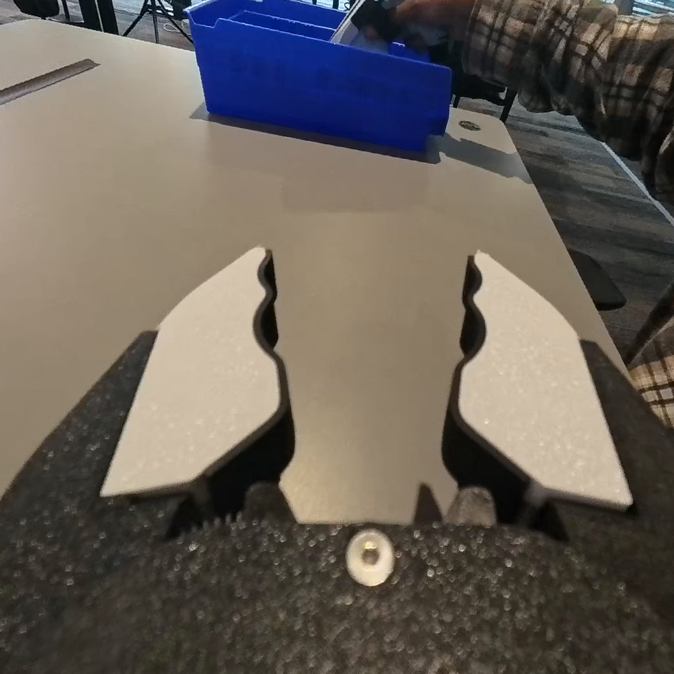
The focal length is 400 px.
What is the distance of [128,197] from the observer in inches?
13.04

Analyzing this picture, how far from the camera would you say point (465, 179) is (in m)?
0.433

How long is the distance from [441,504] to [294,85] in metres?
0.431

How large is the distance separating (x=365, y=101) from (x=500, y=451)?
455 mm

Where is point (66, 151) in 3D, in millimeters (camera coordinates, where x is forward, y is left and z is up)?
(366, 241, 170)

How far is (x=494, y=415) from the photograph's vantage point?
73 mm

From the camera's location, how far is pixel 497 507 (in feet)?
0.234

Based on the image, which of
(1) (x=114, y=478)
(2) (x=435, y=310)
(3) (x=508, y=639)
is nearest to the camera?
(3) (x=508, y=639)

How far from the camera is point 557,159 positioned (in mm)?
2437

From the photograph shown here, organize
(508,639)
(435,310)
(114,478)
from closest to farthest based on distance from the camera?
(508,639)
(114,478)
(435,310)

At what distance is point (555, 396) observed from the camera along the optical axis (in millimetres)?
75

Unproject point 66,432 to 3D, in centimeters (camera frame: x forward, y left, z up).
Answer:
(7.5, 4.5, -1.5)

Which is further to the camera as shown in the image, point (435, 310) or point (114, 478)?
point (435, 310)

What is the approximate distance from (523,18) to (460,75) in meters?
1.573

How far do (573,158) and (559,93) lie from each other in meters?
2.708

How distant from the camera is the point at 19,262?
27.1 centimetres

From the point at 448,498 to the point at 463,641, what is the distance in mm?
167

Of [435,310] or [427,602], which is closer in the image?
[427,602]

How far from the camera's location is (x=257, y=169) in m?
0.387

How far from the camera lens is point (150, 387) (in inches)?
3.22

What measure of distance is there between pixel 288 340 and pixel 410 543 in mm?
205

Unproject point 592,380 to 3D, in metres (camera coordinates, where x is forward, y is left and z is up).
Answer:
(0.077, -0.052, -0.008)
